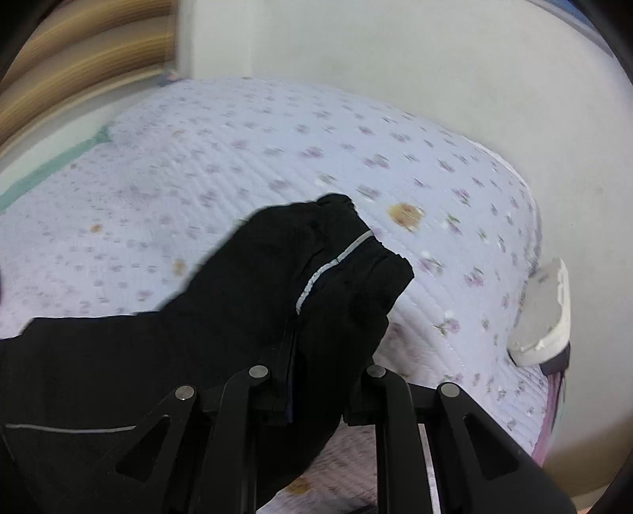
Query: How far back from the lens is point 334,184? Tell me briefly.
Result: The distance from the camera to point 334,184 is 21.1 centimeters.
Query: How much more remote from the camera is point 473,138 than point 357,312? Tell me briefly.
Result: The camera's distance to point 473,138 is greater than its distance to point 357,312 by 17.8 centimeters.
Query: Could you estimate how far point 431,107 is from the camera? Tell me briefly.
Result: Point 431,107 sits 31.4 centimeters from the camera.
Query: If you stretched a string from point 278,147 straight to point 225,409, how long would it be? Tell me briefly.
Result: The actual distance between point 278,147 and point 225,409 is close to 24.4 centimeters.
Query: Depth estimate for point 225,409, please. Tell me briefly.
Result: The depth of point 225,409 is 6.2 centimeters.
